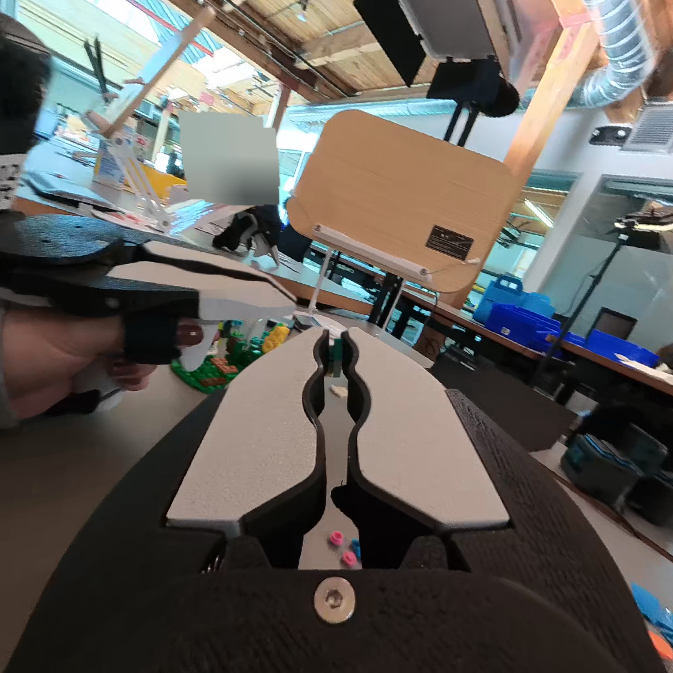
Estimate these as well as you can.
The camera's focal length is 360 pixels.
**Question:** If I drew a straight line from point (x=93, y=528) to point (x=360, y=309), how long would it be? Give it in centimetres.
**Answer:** 87.4

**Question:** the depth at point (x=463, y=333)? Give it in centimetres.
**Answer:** 204.0

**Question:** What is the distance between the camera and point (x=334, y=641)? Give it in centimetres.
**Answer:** 4.4

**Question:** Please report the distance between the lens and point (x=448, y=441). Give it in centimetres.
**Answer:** 7.8

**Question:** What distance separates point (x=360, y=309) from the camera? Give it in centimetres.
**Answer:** 92.3

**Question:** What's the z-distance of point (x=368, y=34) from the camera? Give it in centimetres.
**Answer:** 453.9

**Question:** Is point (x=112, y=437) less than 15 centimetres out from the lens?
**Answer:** Nope.

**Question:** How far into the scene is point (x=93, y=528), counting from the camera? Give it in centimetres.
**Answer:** 6.1

